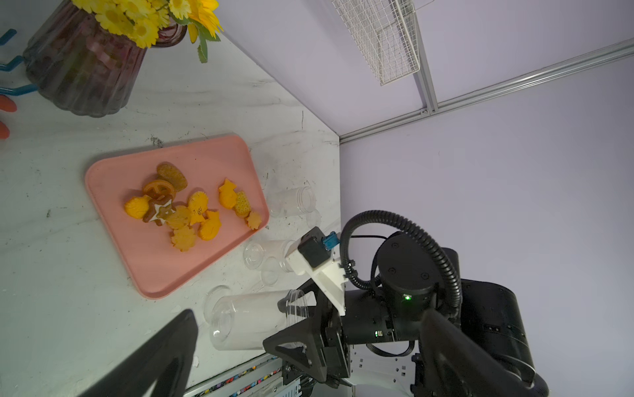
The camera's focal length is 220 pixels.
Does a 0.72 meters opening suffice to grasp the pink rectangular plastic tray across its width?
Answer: yep
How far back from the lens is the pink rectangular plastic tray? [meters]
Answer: 0.481 meters, roughly.
